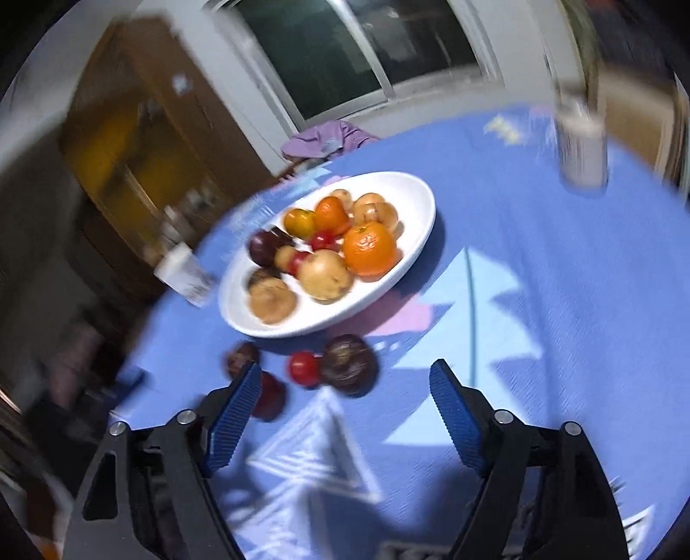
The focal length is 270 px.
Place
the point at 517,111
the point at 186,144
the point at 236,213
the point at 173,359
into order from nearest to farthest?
the point at 173,359 → the point at 517,111 → the point at 236,213 → the point at 186,144

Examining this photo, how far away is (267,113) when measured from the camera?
45.33 inches

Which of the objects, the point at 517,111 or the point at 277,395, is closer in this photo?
the point at 277,395

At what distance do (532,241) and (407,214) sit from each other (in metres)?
0.134

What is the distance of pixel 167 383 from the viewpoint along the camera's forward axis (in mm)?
287

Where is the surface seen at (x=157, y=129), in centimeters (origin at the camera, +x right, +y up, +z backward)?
(-113.0, 97.9, -104.8)

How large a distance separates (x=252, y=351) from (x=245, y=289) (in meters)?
0.088

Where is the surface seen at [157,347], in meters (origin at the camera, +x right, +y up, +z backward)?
(-0.321, -0.091, -0.362)

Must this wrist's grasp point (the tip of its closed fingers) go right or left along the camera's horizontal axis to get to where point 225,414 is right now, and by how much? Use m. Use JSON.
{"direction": "left", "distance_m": 0.041}

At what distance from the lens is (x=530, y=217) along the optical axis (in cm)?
20.3

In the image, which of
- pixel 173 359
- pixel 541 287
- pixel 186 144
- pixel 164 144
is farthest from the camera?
pixel 164 144

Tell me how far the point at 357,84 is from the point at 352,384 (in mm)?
1498

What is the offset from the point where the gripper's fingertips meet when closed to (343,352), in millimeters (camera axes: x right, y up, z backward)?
(-4, -4, -50)

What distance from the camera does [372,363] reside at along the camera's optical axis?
17.0 cm

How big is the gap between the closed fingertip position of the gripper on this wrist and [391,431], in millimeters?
58

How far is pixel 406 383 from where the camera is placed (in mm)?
164

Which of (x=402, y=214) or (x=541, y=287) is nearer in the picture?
(x=541, y=287)

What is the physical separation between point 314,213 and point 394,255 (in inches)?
5.07

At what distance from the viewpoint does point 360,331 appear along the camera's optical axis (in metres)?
0.211

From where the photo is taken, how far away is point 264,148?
1.311m

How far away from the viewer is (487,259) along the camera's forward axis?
198 mm

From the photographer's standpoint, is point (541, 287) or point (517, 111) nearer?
point (541, 287)

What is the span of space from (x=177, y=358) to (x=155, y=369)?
0.218 feet

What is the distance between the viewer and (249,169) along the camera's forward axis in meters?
1.278

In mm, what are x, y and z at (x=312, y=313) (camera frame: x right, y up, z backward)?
(-31, -18, -239)

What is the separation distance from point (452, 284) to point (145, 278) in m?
2.031

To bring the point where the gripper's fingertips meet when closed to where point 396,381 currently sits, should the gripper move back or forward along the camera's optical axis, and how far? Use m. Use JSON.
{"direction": "forward", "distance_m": 0.039}
